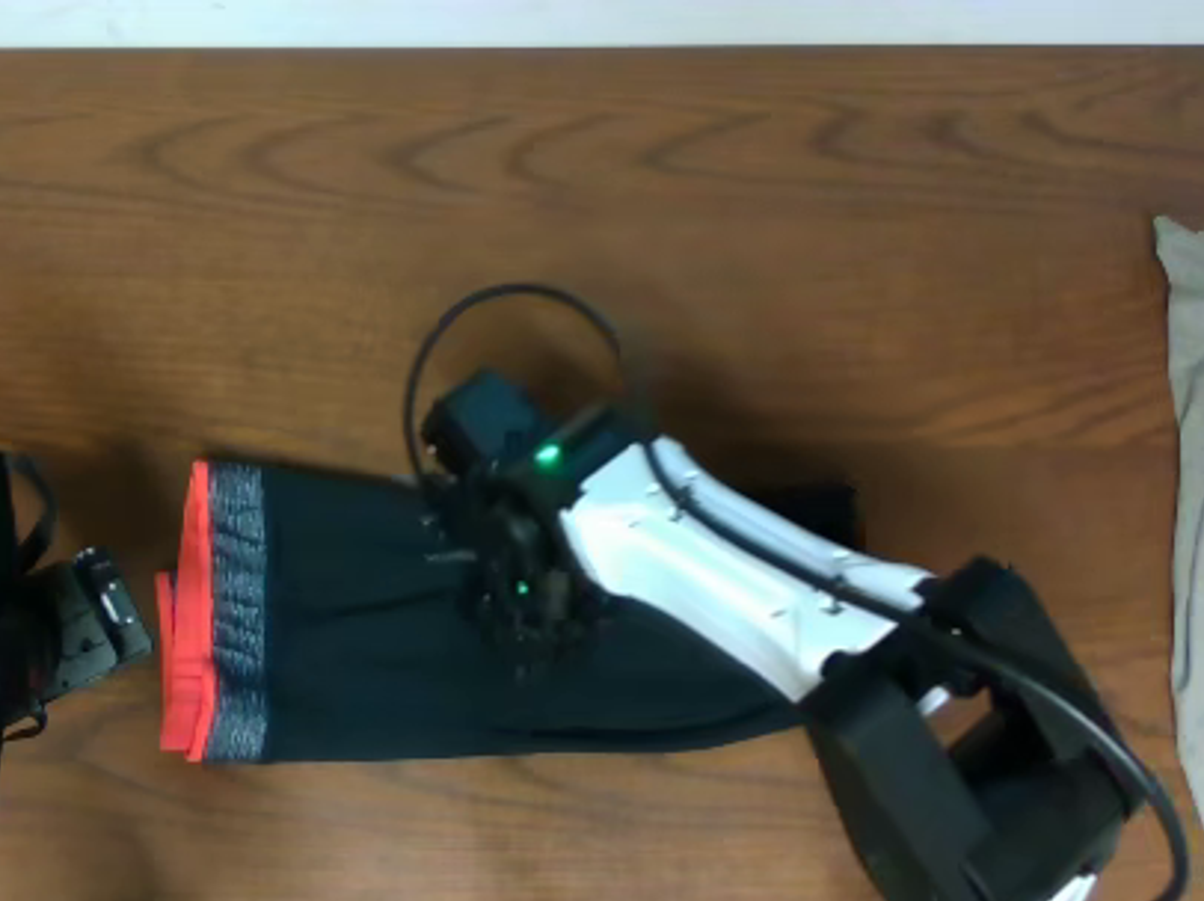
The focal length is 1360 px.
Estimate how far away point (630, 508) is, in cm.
60.4
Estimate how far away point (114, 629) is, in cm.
74.7
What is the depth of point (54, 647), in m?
0.711
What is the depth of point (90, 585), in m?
0.753
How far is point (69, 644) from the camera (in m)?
0.725
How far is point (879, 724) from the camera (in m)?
0.467
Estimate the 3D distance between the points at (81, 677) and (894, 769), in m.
0.433
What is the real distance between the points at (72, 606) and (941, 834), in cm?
45.4
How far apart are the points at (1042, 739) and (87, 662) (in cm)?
46.9
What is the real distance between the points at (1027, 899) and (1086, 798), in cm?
4.3
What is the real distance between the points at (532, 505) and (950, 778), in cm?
24.3
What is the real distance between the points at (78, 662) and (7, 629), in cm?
14.6
